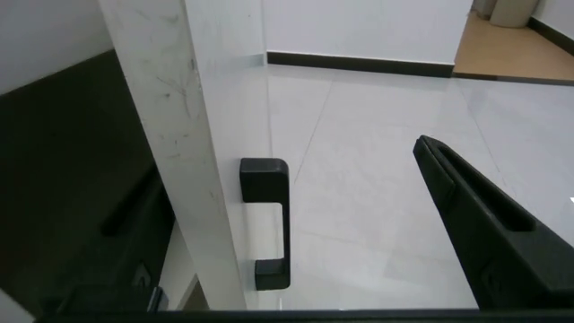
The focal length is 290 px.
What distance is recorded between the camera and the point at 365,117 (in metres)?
1.22

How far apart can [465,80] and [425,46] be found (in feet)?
0.89

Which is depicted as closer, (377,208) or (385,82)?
(377,208)

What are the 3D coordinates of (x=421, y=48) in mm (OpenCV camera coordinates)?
(715, -604, 1534)

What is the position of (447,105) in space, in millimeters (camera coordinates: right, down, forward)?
(735, -267, 1325)

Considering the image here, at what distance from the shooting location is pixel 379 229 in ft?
2.64

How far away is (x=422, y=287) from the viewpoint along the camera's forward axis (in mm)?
693

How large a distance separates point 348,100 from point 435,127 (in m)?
0.38

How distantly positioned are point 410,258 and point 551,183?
0.61 metres

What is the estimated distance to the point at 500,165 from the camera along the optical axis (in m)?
1.02

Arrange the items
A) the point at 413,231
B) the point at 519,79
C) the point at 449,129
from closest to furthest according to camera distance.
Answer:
1. the point at 413,231
2. the point at 449,129
3. the point at 519,79

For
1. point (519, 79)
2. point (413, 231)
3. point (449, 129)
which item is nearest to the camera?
point (413, 231)

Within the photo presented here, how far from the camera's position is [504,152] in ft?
3.52

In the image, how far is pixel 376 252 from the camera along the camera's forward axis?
0.75m

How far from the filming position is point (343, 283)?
693mm

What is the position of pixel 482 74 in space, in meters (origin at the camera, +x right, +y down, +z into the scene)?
(1.031, -0.469, 1.533)

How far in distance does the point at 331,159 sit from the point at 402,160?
9.83 inches

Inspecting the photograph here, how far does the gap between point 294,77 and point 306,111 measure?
0.34 metres

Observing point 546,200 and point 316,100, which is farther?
point 316,100

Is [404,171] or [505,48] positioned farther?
[505,48]

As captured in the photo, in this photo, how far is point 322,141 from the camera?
1.09 metres

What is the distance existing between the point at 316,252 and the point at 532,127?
3.595ft

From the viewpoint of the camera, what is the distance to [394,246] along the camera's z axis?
30.20 inches
